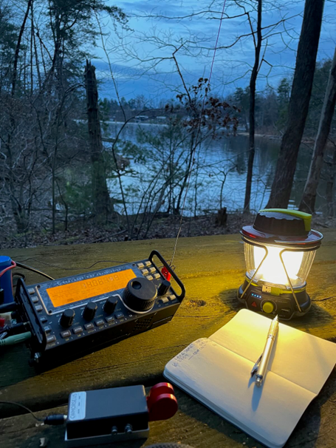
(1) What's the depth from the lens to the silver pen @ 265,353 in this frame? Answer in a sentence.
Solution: Seen from the camera, the silver pen @ 265,353 lies at a depth of 510 millimeters.
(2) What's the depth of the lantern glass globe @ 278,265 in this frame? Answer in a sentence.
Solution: Seen from the camera, the lantern glass globe @ 278,265 lies at a depth of 642 millimeters.
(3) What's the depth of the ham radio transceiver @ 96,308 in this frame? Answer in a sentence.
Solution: Seen from the camera, the ham radio transceiver @ 96,308 lies at a depth of 509 millimeters.
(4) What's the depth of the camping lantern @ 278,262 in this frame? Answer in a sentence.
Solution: Seen from the camera, the camping lantern @ 278,262 lies at a depth of 640 millimeters.
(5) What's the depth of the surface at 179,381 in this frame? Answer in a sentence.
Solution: Seen from the camera, the surface at 179,381 lies at a depth of 493 millimeters.
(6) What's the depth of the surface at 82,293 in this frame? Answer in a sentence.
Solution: Seen from the camera, the surface at 82,293 lies at a depth of 539 millimeters.
